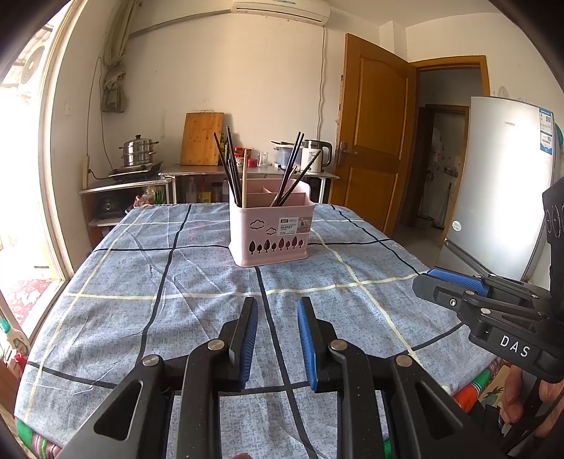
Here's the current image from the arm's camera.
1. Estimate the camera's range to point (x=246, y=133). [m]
1.573 m
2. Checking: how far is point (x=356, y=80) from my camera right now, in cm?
120.1 cm
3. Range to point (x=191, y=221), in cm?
54.8 cm
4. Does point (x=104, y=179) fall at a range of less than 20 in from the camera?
No
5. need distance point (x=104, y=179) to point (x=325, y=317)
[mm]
1689 mm
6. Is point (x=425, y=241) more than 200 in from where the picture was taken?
No
